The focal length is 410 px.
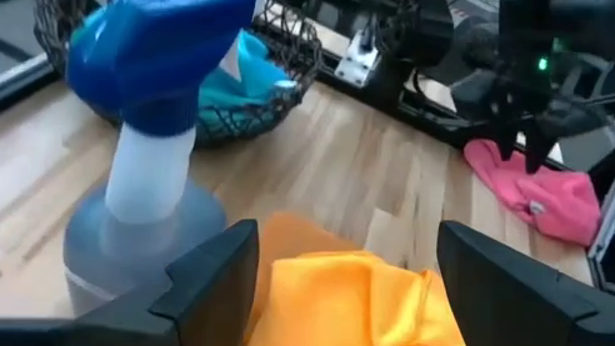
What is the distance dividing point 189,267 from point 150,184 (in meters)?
0.137

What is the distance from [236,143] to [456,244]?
438 millimetres

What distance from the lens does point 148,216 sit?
8.25 inches

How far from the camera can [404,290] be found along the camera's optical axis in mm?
327

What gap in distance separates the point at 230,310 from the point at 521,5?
44.3 centimetres

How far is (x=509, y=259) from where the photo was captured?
0.081 meters

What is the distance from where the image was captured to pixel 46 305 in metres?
0.326

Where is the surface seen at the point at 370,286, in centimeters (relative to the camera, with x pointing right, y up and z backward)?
(5.0, -9.0, -32.0)

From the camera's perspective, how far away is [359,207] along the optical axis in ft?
1.638

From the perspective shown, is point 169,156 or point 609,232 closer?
point 169,156

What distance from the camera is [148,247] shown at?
0.226m

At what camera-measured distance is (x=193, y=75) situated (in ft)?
0.556

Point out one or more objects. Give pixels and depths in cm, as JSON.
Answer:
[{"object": "blue-capped spray bottle", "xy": [158, 130], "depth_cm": 18.2}]

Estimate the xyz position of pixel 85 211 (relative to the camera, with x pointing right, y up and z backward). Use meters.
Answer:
(-0.133, -0.023, -0.245)

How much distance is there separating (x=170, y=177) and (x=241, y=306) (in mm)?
128

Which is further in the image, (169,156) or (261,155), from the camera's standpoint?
(261,155)

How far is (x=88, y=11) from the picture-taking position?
49.0cm

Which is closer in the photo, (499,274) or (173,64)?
(499,274)
